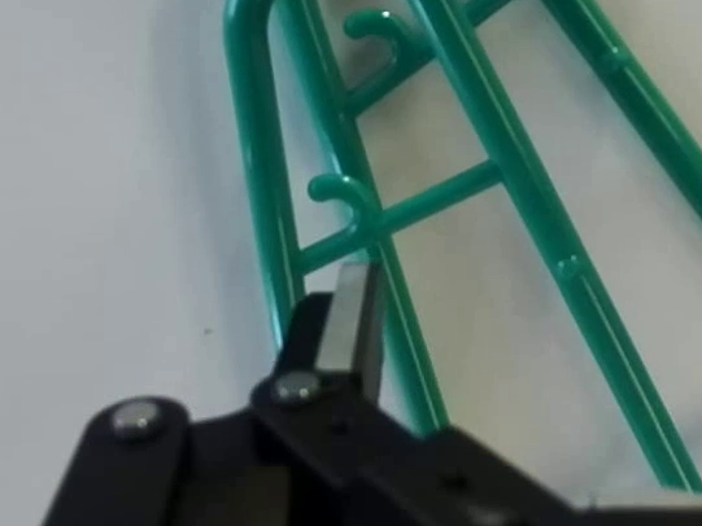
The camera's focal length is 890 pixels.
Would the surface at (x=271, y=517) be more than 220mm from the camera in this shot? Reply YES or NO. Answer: NO
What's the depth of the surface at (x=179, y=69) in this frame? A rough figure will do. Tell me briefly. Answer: Around 202mm.
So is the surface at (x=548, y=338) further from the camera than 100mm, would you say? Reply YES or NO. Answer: YES
